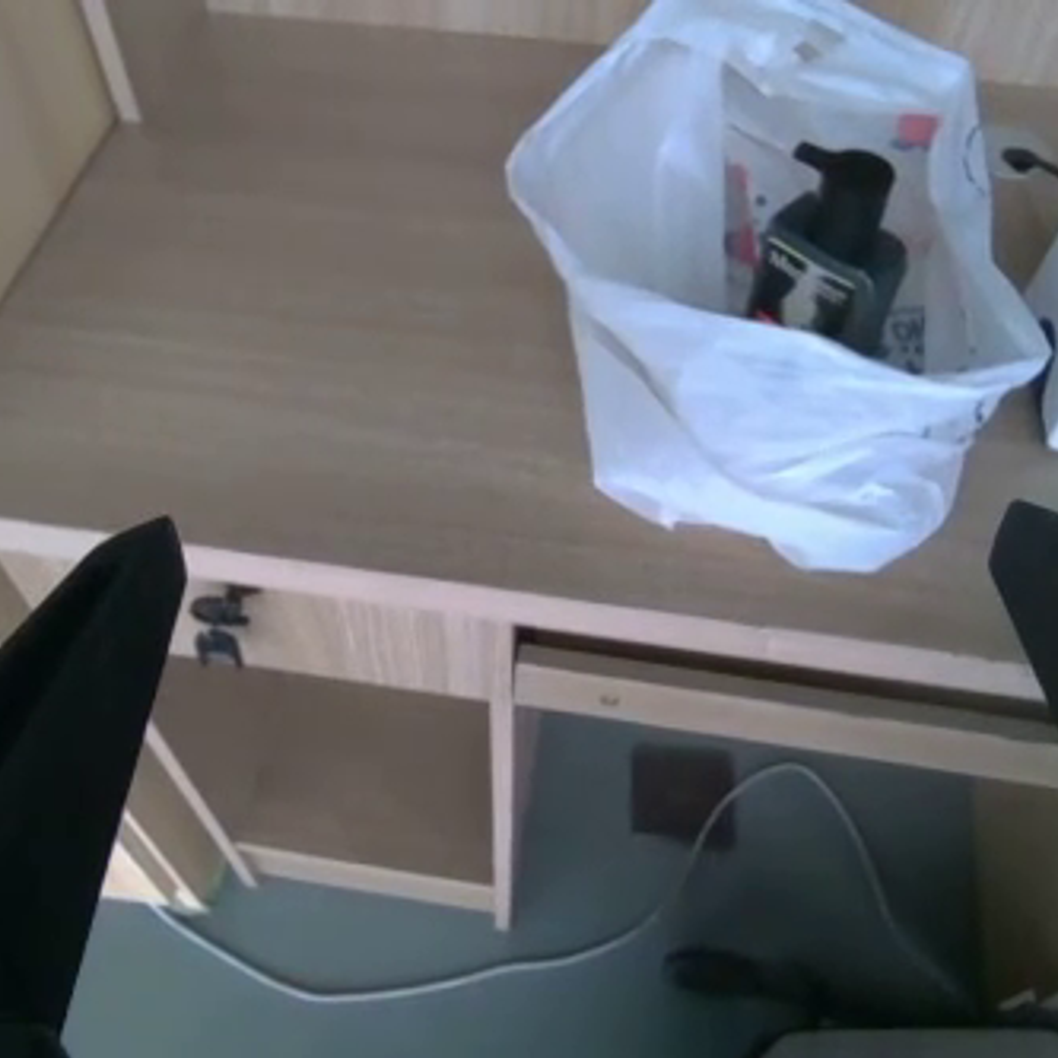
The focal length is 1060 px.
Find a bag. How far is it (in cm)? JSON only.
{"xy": [773, 414], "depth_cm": 44.5}
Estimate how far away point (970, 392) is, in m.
0.440
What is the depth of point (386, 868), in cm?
101.0
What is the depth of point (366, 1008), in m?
1.045
